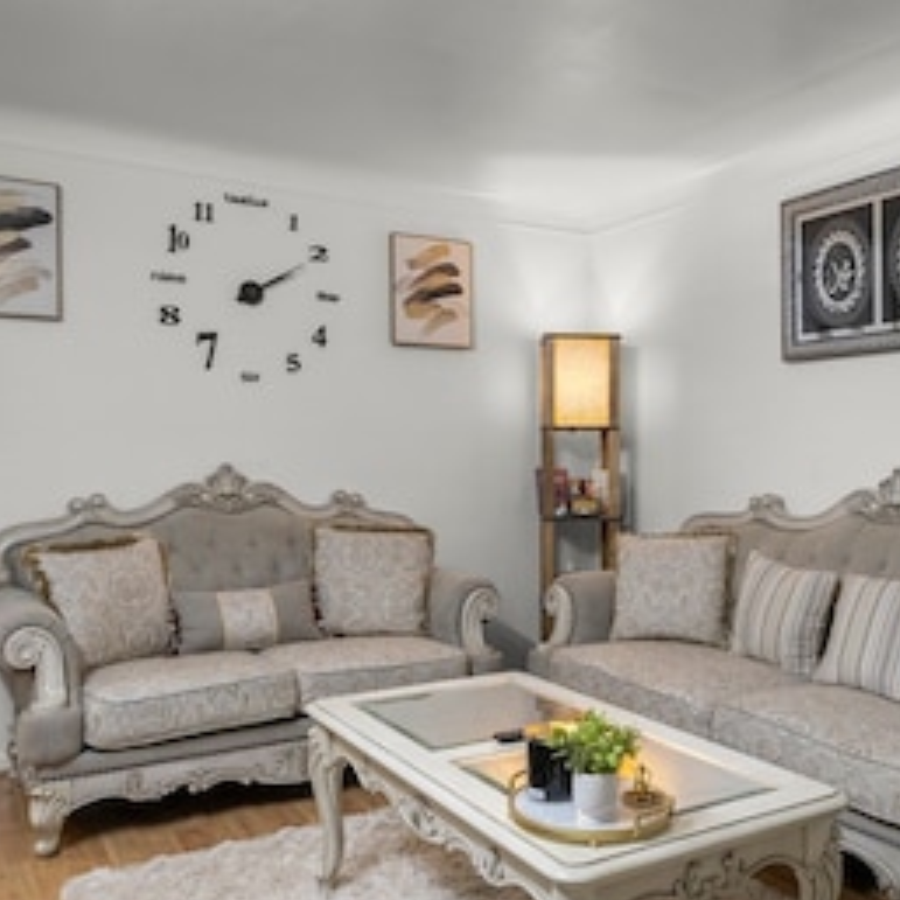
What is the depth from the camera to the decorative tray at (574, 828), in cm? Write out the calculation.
Edge pixels: (507, 811), (675, 814)
Physical size parallel to the image plane: about 32.4 cm
Size in the image = sqrt((675 - 507)^2 + (814 - 811)^2) = 168 px
Focal length: about 1010 px
Distance = focal length * physical size / size in the image = 1010 * 32.4 / 168 = 194.8 cm
